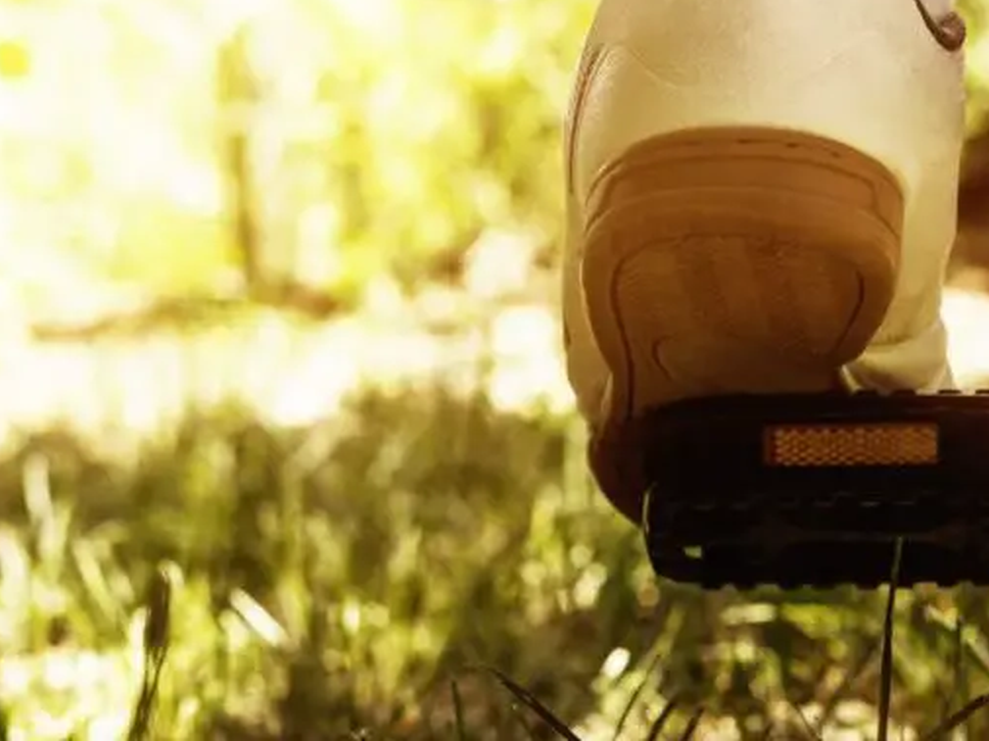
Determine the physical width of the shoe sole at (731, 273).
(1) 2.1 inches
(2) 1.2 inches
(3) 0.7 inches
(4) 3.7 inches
(4) 3.7 inches
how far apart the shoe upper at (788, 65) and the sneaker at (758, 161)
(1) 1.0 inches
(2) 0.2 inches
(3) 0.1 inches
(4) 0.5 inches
(1) 1.0 inches
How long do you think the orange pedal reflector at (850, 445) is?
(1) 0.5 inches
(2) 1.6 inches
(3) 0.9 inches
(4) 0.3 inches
(2) 1.6 inches
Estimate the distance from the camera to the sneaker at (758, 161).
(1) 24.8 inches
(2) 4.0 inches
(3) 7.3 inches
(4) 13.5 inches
(1) 24.8 inches
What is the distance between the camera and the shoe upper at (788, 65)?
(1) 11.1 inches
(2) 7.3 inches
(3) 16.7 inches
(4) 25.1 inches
(4) 25.1 inches
